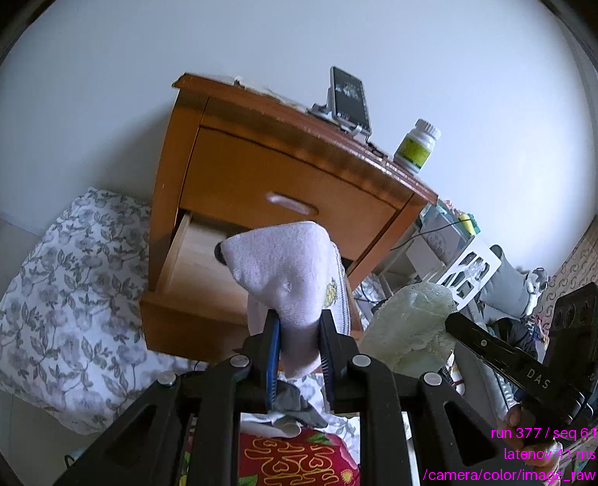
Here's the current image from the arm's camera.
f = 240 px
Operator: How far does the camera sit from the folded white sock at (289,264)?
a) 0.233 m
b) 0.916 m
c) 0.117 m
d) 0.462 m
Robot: c)
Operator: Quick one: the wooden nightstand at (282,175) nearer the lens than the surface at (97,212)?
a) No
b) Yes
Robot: b)
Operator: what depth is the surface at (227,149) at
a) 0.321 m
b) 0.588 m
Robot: a)
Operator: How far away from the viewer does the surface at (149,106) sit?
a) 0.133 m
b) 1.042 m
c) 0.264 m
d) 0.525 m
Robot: d)
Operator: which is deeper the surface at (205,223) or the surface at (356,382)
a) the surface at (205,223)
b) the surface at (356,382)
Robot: a)
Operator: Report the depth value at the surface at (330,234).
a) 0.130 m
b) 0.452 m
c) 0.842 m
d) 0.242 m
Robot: b)
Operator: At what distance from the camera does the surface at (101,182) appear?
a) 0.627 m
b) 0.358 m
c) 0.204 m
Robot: a)
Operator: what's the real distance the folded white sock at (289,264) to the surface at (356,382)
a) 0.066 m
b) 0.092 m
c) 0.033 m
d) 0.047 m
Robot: a)
